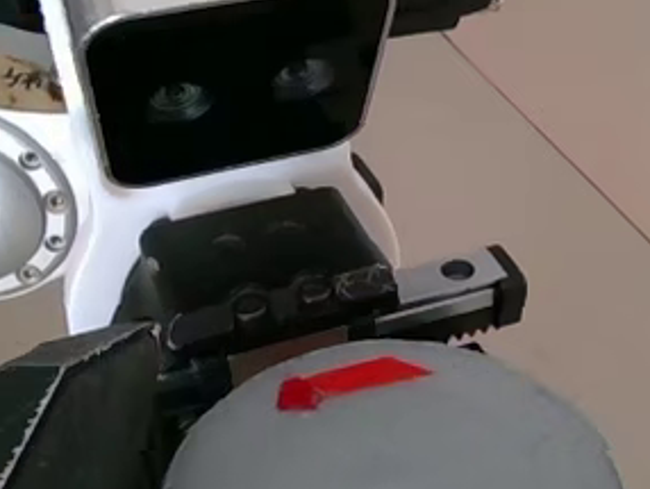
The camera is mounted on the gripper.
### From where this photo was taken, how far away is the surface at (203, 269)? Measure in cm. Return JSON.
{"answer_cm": 13.4}

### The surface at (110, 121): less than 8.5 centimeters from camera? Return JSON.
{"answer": false}

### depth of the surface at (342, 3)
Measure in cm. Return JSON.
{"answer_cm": 11.0}

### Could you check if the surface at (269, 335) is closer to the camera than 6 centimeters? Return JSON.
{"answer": false}

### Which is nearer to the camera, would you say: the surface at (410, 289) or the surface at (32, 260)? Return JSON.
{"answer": "surface at (410, 289)"}

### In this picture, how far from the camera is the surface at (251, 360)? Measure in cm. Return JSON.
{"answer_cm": 12.8}

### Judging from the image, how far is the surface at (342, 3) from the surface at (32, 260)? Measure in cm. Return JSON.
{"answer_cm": 12.3}

